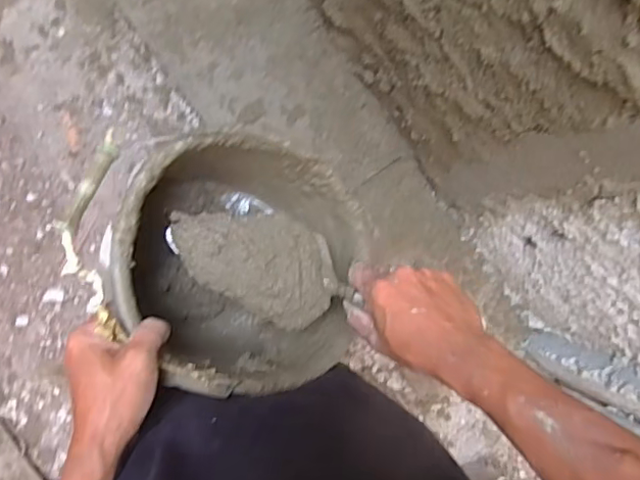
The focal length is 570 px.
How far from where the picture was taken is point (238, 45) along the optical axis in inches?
48.49

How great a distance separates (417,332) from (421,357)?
0.021 metres

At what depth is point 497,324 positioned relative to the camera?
1.368m

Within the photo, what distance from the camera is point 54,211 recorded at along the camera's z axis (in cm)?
128.2

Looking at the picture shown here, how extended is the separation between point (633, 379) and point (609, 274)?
0.240 meters

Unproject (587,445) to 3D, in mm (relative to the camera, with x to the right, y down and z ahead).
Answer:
(187, 144, 406)

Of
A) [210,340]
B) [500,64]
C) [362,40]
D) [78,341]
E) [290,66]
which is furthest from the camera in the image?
[290,66]

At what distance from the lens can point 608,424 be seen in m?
0.420

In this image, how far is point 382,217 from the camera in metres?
1.351

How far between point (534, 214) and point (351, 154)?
1.383 ft

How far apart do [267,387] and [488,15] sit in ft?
1.765

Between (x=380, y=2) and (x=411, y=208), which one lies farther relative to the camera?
(x=411, y=208)

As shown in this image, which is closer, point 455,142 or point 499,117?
point 499,117

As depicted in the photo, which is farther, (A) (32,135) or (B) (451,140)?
(A) (32,135)

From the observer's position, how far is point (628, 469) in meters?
0.387

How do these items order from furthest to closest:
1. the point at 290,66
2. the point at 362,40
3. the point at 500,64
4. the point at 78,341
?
the point at 290,66 → the point at 362,40 → the point at 500,64 → the point at 78,341

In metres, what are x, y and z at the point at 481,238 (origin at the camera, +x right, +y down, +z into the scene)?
(0.370, -0.003, 1.328)

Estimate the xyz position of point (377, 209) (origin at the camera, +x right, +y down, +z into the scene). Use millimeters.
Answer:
(134, -71, 1345)

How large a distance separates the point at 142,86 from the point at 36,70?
9.43 inches

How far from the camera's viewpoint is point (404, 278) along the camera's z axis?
0.504 m

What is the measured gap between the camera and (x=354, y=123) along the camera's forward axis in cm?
127.5

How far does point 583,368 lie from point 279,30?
95.0cm

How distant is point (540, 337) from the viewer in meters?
1.359
